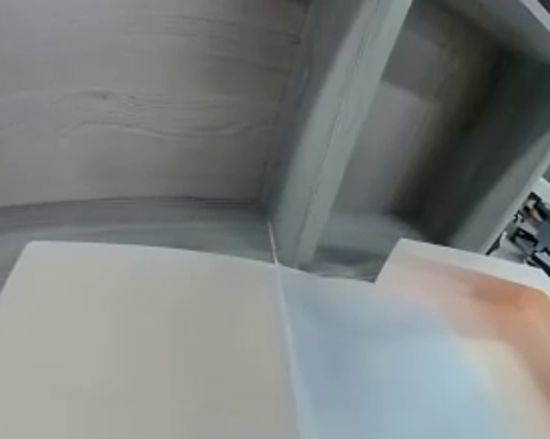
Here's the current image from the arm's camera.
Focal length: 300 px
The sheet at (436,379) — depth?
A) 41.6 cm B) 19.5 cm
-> B)
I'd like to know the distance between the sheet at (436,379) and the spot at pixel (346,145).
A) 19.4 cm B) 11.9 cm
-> A)
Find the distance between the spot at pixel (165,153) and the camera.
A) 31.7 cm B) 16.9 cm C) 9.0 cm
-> A)
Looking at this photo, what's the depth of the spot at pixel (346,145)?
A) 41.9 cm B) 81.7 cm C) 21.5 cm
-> C)
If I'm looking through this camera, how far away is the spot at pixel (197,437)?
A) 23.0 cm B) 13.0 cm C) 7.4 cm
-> B)
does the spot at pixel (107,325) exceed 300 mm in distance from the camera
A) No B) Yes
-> A)
